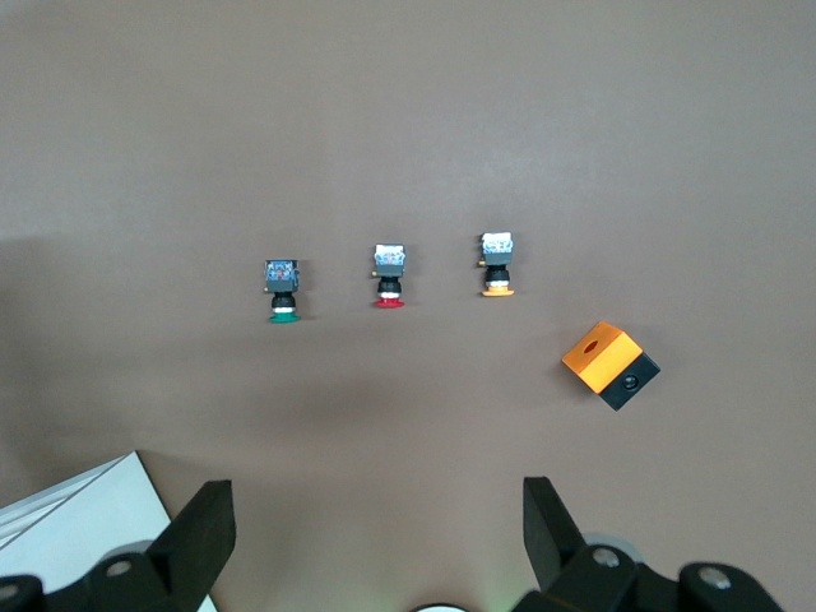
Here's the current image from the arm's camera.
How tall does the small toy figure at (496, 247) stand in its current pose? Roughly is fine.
I'd say 29mm.
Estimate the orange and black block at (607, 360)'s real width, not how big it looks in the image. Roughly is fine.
Looks like 92mm.
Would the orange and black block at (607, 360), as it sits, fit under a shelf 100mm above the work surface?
Yes
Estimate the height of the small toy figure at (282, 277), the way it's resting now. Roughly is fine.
It stands 29mm high.
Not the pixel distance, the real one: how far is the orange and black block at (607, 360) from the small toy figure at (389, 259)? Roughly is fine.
About 282mm.
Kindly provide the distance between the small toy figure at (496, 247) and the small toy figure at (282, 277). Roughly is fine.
265mm
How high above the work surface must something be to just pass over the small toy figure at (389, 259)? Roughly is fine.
It reaches 26mm.
